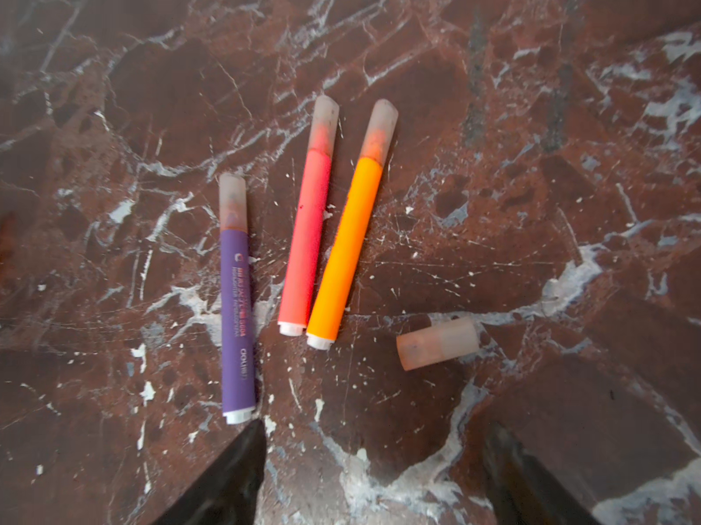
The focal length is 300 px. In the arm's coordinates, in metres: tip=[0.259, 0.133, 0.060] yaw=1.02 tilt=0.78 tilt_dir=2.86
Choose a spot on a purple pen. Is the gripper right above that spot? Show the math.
Purple pen: at (236, 313)
Where the gripper would land: (395, 407)
Offset right in the picture ≈ -0.083 m
Offset up in the picture ≈ 0.043 m
Picture right, in the arm's axes = (cos(yaw), sin(yaw)) = (cos(1.02), sin(1.02)) = (0.523, 0.852)
Picture up, in the arm's axes = (-sin(yaw), cos(yaw)) = (-0.852, 0.523)
Move = offset right × picture right + offset up × picture up = -0.083 × (0.523, 0.852) + 0.043 × (-0.852, 0.523) = (-0.080, -0.048) m
New position = tip + move = (0.259, 0.133) + (-0.080, -0.048) = (0.179, 0.085) m
Length of the move = √((-0.080)² + (-0.048)²) = 0.093 m
Lined up (within 0.02 m)? 0.093 ≥ 0.02, so no
